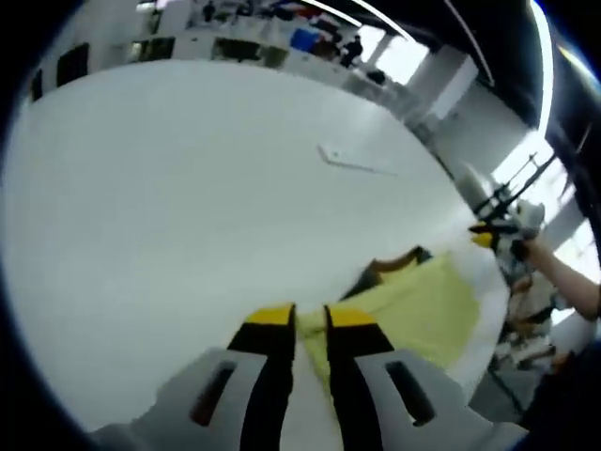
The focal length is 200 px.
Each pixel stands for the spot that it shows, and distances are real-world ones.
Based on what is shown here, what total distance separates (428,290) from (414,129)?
352.8 cm

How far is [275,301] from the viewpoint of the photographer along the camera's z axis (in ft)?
0.615

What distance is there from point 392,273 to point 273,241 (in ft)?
0.576

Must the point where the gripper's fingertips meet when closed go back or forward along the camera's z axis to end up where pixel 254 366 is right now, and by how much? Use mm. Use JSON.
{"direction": "back", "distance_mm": 68}

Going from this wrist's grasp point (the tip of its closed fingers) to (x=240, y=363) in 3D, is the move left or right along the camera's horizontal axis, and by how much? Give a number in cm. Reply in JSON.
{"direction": "left", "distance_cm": 2.2}

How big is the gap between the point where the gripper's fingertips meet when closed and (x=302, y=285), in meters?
0.088

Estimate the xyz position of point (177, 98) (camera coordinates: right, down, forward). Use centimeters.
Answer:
(-29.2, -27.1, 31.0)

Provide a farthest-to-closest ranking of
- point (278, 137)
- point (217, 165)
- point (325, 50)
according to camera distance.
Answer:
1. point (325, 50)
2. point (278, 137)
3. point (217, 165)

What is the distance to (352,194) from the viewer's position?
0.339 meters

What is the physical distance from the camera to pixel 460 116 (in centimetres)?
335.4

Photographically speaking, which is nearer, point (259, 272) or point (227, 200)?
point (259, 272)

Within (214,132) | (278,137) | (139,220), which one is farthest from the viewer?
(278,137)

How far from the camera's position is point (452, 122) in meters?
3.597

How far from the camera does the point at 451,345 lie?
0.746ft

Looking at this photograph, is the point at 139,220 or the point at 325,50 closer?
the point at 139,220

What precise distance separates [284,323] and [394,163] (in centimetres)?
53.7

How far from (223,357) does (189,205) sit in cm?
19.4

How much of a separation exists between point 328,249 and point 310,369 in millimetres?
147

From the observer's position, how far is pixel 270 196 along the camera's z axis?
26.2 cm

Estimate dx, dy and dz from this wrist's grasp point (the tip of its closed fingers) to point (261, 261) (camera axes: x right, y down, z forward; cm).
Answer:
(-4.7, -0.6, 8.2)

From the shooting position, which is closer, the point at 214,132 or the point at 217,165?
the point at 217,165

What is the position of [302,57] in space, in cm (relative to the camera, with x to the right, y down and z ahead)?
(-5.6, -170.6, 158.8)

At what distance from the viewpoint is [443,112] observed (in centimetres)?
317.9

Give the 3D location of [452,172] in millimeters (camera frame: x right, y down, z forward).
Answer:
(3567, -1185, 3910)

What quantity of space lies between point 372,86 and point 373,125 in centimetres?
214.8

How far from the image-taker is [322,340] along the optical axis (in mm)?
173

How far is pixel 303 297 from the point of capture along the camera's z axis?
0.201m
